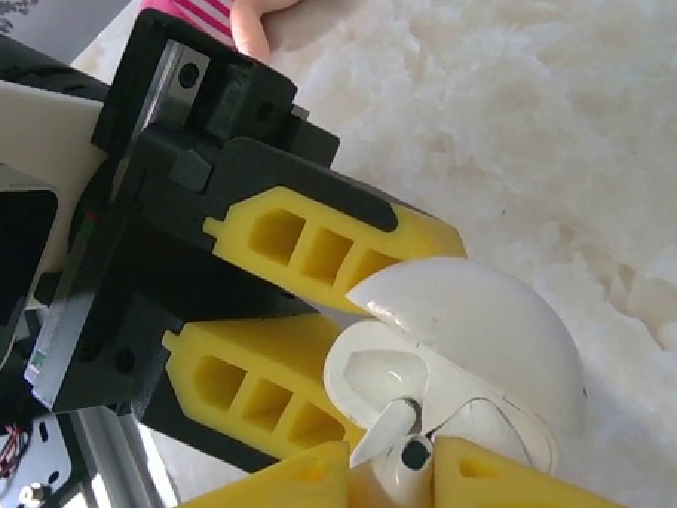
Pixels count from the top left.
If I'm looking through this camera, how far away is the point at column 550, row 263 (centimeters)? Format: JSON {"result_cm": 29.5}
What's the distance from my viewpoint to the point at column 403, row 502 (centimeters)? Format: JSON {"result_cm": 8.9}
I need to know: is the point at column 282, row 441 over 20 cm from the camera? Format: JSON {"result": false}
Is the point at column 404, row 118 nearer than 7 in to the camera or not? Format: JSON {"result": false}
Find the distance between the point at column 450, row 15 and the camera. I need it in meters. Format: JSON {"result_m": 0.378}
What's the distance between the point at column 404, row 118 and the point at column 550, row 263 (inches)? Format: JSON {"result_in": 5.3}
